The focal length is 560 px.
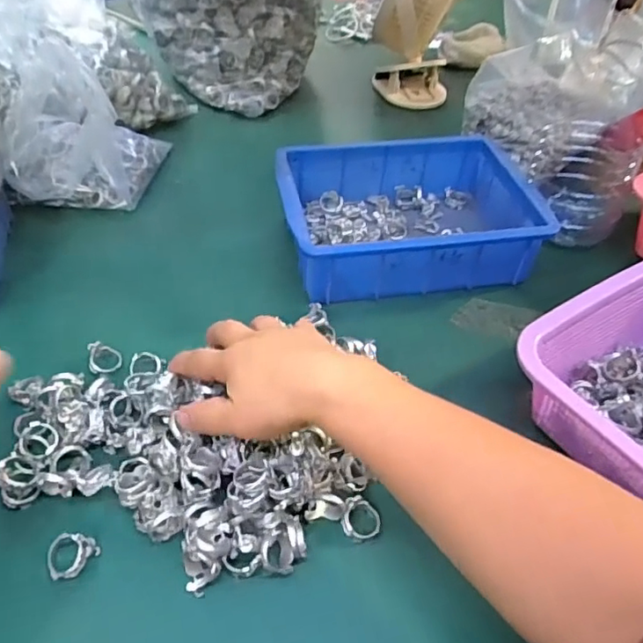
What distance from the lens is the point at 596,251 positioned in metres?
0.581

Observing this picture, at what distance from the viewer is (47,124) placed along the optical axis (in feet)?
1.968

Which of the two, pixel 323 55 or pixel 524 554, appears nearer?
pixel 524 554

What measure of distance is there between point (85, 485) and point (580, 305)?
14.61 inches

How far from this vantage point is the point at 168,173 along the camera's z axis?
0.652 metres

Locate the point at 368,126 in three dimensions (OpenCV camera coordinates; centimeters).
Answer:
(6.5, -27.4, 78.6)

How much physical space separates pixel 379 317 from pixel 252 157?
0.916 feet

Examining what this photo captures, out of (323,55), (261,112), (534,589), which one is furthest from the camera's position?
(323,55)

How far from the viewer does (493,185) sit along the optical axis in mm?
588

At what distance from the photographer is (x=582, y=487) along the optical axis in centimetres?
26.6

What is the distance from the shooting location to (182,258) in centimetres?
56.3

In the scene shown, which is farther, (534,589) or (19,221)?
(19,221)

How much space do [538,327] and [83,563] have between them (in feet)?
1.112

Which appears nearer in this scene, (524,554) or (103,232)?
(524,554)

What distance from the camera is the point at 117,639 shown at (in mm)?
342

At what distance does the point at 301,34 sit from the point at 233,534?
67.5 centimetres

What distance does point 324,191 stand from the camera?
0.612 m

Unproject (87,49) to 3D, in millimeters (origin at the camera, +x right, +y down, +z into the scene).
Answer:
(-279, -324, 666)

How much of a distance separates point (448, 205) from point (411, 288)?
151mm

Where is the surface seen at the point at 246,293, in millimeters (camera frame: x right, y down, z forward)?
(-71, -27, 529)

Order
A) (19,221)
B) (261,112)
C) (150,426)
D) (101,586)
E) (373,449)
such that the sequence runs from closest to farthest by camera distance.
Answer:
1. (373,449)
2. (101,586)
3. (150,426)
4. (19,221)
5. (261,112)

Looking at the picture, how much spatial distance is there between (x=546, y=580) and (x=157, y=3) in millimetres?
766

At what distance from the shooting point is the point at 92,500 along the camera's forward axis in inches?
14.64
